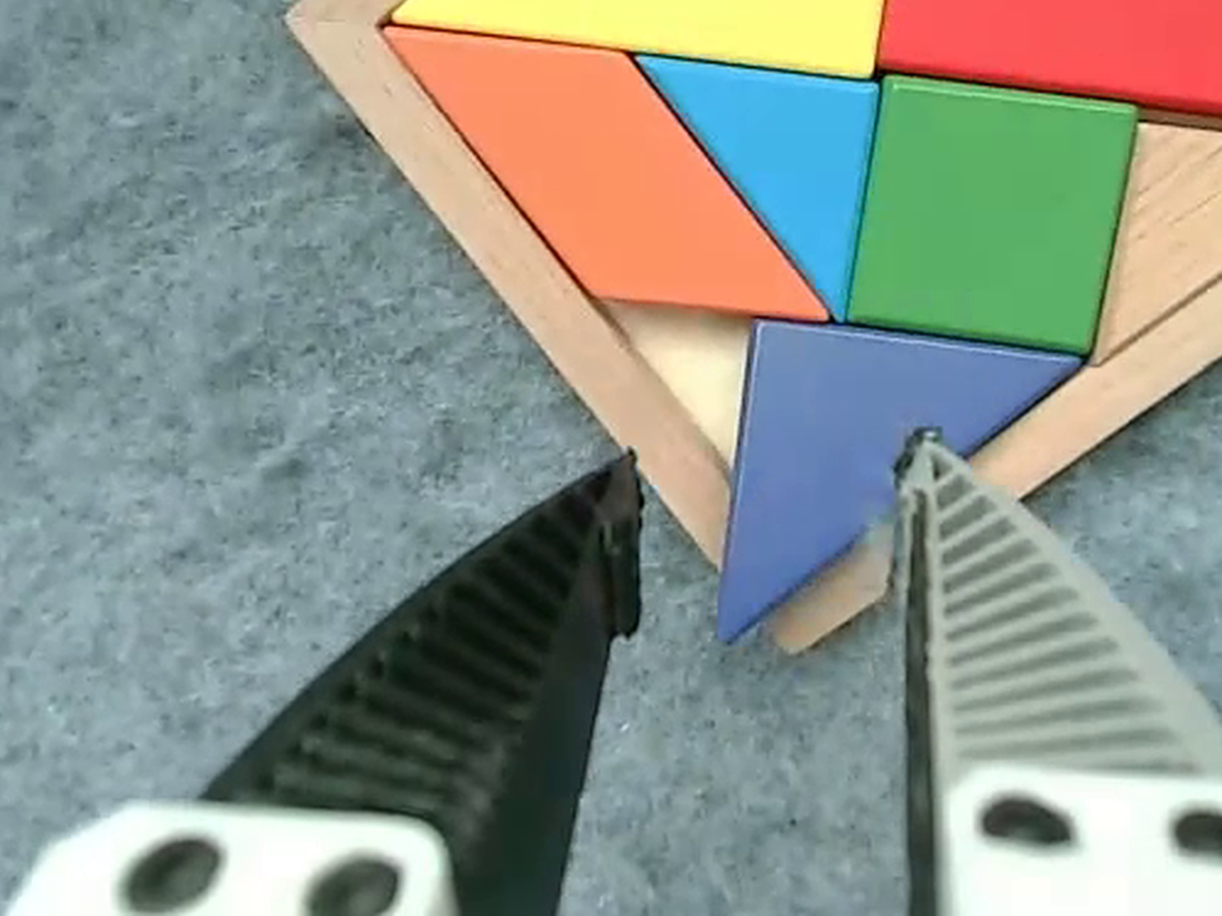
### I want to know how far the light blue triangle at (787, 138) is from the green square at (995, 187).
around 3.0 cm

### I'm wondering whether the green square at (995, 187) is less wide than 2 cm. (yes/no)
no

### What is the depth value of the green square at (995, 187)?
around 15.3 cm

